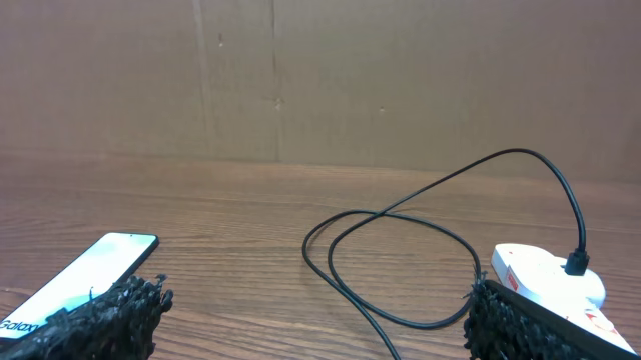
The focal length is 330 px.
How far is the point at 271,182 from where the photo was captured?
22.49 inches

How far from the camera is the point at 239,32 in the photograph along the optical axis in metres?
0.560

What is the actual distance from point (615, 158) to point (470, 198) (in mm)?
281

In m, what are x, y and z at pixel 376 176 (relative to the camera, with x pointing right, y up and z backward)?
(0.106, 0.003, -0.591)

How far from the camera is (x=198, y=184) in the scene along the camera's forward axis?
56.4 centimetres

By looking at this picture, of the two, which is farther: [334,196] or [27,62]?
[27,62]

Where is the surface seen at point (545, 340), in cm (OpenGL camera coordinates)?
(4.7, -3.4, -6.7)

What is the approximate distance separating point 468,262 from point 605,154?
0.390 metres

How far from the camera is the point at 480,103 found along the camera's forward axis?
55.2 centimetres

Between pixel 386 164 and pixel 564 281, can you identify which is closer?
pixel 564 281

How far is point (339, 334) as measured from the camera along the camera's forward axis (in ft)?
0.965

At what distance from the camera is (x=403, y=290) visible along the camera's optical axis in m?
0.343

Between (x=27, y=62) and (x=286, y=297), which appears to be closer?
(x=286, y=297)

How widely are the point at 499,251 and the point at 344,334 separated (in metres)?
0.200

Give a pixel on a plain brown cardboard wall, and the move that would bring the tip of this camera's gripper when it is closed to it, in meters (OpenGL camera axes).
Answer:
[301,80], offset (-0.027, 0.209, -0.484)

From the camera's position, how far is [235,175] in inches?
23.50

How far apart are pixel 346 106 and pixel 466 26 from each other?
0.227 meters

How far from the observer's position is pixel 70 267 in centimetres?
36.3
